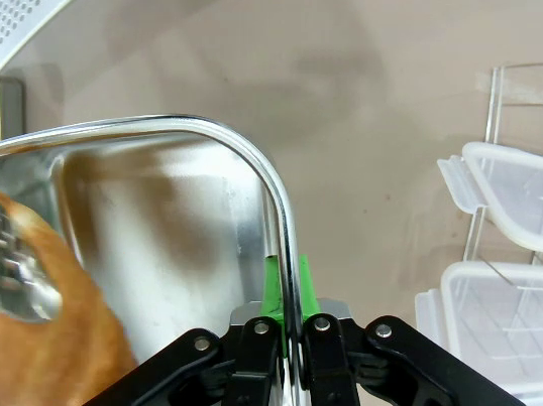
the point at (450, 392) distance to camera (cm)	7
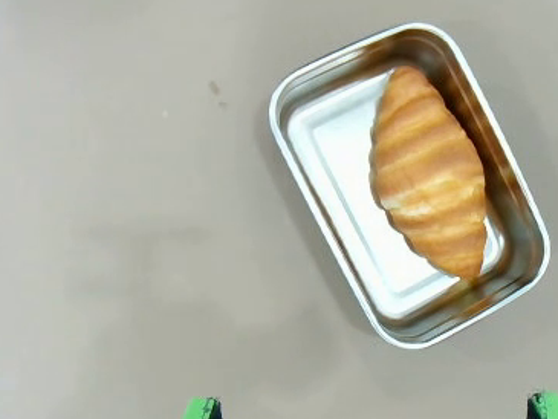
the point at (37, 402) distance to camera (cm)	37
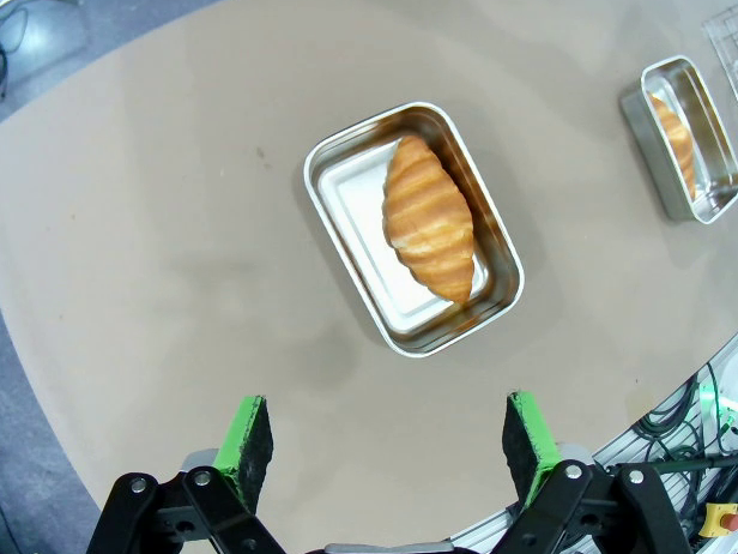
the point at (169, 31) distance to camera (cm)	34
